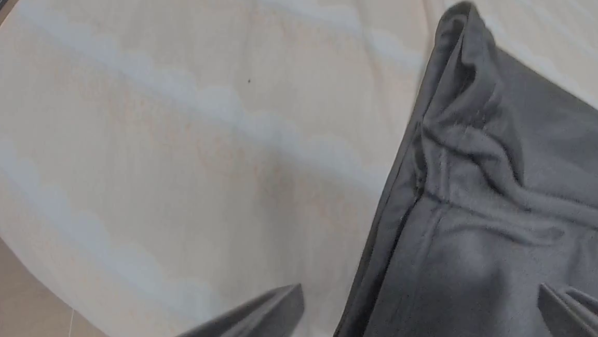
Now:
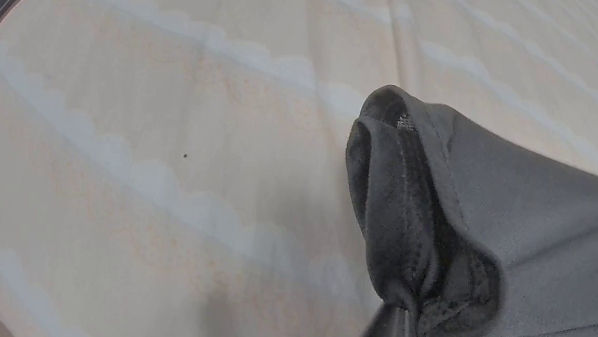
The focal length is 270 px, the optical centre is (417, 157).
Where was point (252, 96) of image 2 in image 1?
[307, 36]
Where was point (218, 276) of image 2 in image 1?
[283, 180]
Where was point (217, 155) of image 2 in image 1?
[279, 81]
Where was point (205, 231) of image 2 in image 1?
[271, 142]
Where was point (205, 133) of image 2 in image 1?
[267, 64]
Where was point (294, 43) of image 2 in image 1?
out of view
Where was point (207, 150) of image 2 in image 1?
[270, 77]
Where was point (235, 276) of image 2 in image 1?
[299, 179]
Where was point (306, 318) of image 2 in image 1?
[362, 215]
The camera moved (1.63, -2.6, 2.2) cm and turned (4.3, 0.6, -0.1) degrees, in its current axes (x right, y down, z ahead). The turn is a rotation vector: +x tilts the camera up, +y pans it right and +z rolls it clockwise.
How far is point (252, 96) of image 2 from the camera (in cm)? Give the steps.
In image 1: (307, 36)
Lens distortion: too large to triangulate
Depth ≈ 11.0 cm
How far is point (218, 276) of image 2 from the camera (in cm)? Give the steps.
In image 1: (283, 180)
Lens distortion: too large to triangulate
Depth ≈ 7.8 cm
